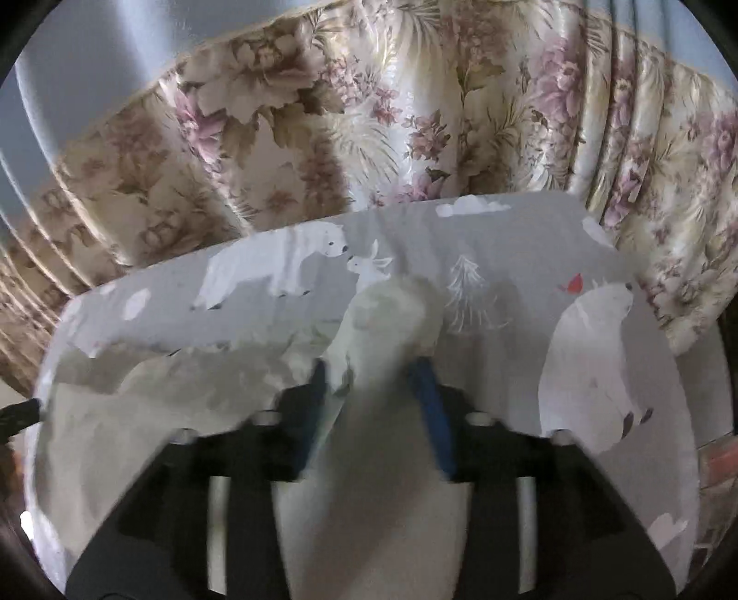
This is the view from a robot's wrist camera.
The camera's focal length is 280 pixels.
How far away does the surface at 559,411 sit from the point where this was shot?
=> About 14.4 centimeters.
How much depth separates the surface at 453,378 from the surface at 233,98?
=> About 7.2 centimeters.
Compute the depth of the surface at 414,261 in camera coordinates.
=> About 24.4 centimeters.
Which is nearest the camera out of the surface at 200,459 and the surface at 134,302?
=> The surface at 200,459.
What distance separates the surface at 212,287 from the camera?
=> About 28.2 centimeters.
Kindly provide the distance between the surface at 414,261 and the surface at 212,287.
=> About 21.7 centimeters.
